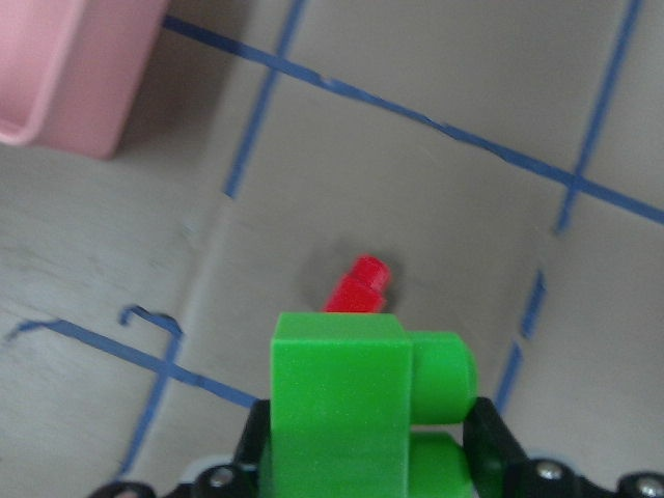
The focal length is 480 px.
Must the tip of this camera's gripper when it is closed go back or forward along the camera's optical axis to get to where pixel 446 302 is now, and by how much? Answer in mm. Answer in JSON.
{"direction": "forward", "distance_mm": 196}

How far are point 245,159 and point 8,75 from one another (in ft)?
0.61

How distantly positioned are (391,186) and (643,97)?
19.7 centimetres

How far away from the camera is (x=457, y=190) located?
35.6 centimetres

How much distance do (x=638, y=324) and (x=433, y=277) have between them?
0.16 m

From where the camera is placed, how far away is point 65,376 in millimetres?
359

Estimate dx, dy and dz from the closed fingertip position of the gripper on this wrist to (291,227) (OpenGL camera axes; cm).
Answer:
(-4.4, 7.3, -19.7)

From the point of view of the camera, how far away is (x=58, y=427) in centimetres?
35.9

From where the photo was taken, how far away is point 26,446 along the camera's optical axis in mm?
359

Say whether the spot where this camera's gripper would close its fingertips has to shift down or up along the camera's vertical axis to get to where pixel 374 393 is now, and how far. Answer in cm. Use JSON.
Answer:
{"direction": "up", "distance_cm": 1.8}

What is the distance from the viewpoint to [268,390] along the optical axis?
1.173 ft

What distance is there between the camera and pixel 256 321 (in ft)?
1.17

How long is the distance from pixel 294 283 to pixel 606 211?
0.775 ft

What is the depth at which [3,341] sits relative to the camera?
0.36 meters

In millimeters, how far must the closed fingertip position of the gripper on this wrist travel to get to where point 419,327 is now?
203

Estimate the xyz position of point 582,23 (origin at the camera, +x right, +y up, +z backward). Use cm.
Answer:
(18.3, 16.7, -35.4)

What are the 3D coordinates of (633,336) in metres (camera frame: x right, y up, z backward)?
(0.221, -0.065, -0.355)

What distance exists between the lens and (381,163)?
0.36 meters

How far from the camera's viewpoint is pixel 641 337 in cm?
35.5

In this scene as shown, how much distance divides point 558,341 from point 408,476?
0.26 m

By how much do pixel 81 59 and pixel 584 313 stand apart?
0.38 meters

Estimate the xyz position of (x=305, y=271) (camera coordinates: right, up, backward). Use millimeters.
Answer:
(-21, -16, -357)
